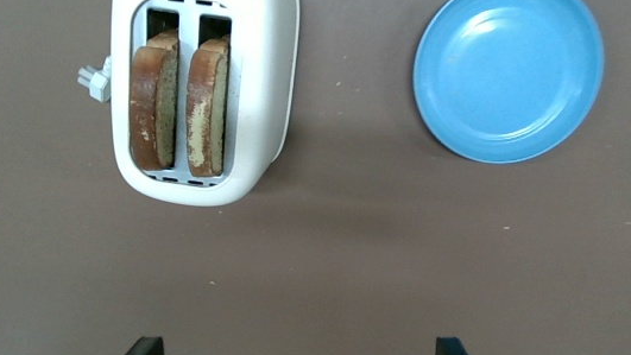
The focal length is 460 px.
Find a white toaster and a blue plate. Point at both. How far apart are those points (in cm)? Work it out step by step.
White toaster: pixel (262, 14), depth ≈ 35.3 cm
Blue plate: pixel (509, 65), depth ≈ 49.9 cm
Offset in the image plane ≈ 24.7 cm
Depth offset = 49.9 − 35.3 = 14.6 cm
Straight-line distance = √(offset in the image plane² + depth offset²) = √(24.7² + 14.6²) = 28.7 cm
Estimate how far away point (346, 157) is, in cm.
54.4
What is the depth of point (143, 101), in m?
0.330
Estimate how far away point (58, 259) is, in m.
0.597
